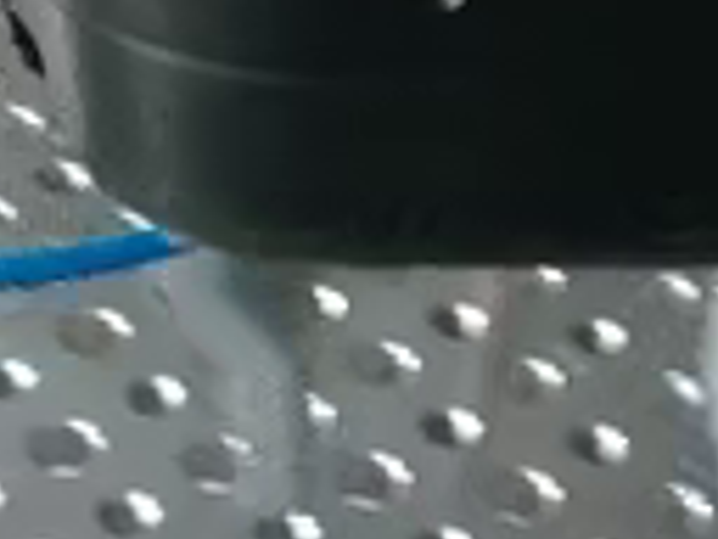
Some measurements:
Q1. distance from the spot at pixel column 361, row 305 to the spot at pixel column 19, row 468?
A) 37 mm
B) 54 mm
A1. B) 54 mm

Q2. I need the actual distance from the spot at pixel column 182, row 401 to the spot at pixel column 249, row 435, not the on-screen one.
A2. 11 mm.

Q3. Camera distance of the spot at pixel column 625, row 384?
A) 400 mm
B) 234 mm
C) 681 mm
A3. B) 234 mm

Q4. i need the depth for the spot at pixel column 19, row 468
A) 153 mm
B) 302 mm
C) 215 mm
A4. C) 215 mm

